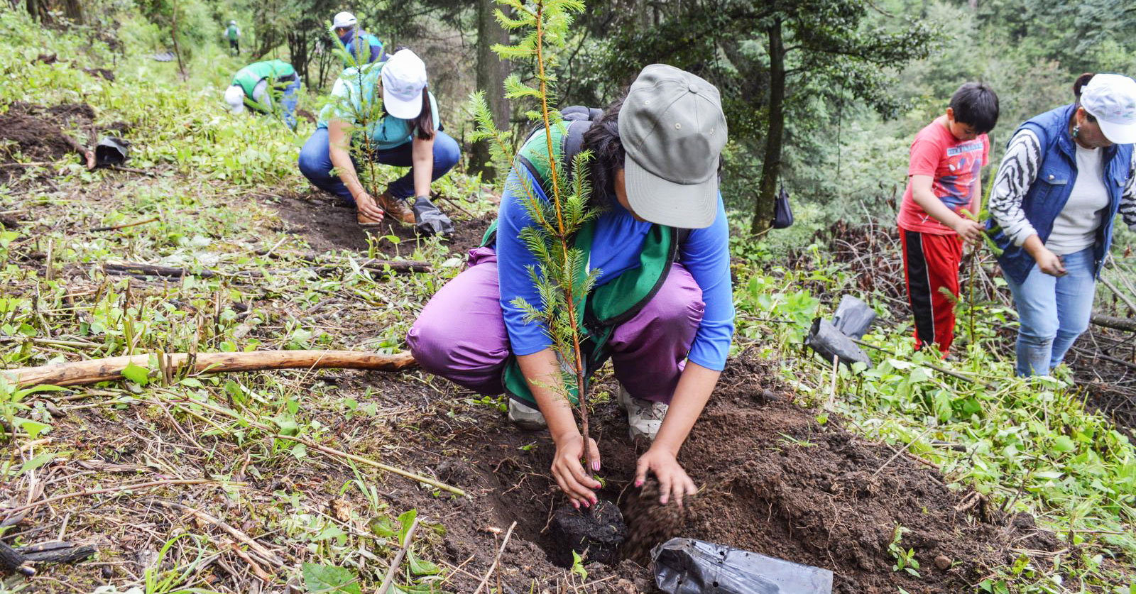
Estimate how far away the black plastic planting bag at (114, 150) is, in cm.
450.0
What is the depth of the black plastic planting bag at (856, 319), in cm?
385.5
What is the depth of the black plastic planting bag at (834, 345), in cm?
322.1
